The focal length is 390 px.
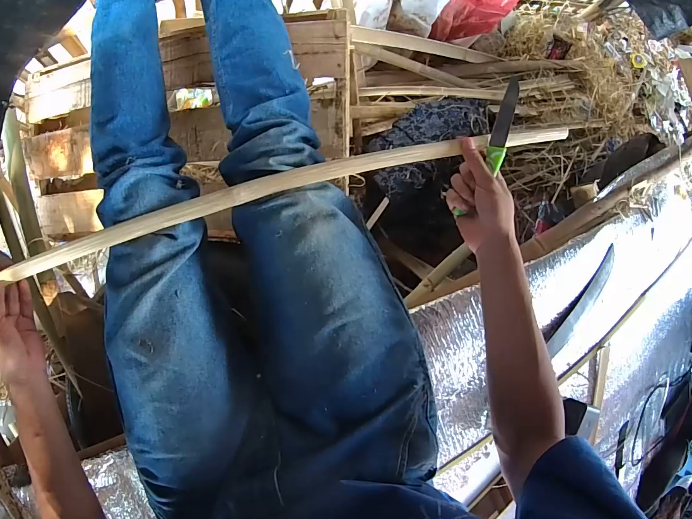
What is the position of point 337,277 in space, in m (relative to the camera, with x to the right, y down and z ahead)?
(-0.008, 0.017, 0.369)

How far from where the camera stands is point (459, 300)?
1.691 ft

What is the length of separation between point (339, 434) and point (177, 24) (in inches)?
25.98

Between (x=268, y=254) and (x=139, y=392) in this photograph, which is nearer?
(x=139, y=392)

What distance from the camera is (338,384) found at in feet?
1.118

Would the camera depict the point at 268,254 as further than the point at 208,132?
No

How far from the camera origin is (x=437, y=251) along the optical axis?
36.43 inches

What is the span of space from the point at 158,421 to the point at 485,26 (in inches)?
40.32

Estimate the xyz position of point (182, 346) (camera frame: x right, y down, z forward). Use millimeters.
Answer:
(-148, 78, 327)

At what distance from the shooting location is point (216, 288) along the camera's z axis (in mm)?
395

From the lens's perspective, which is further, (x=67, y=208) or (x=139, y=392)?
(x=67, y=208)

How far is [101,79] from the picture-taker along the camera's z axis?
1.178 ft

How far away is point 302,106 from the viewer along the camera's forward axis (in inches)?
17.27

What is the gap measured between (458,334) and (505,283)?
14.3 centimetres

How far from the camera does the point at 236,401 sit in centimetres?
34.4

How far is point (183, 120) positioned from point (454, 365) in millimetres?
533

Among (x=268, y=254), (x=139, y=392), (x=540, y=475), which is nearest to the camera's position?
(x=540, y=475)

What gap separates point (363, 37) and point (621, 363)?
2.823 feet

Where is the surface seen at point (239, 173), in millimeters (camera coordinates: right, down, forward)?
(-116, -95, 409)

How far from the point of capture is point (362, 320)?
1.203 feet

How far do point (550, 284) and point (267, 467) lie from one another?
0.478 metres

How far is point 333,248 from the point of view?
38.0 centimetres

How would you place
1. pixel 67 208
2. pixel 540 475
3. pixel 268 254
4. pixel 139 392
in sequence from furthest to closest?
pixel 67 208 > pixel 268 254 > pixel 139 392 > pixel 540 475
